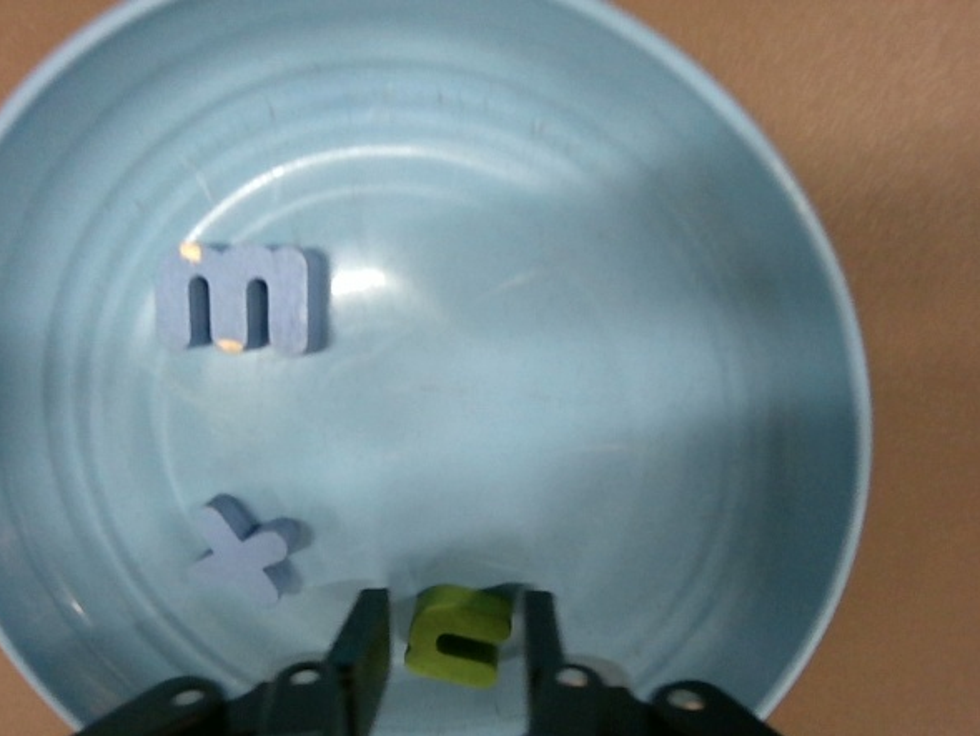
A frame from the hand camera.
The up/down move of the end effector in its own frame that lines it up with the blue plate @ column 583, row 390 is 67 mm up.
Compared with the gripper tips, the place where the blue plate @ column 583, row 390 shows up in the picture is higher.
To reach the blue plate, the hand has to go right.
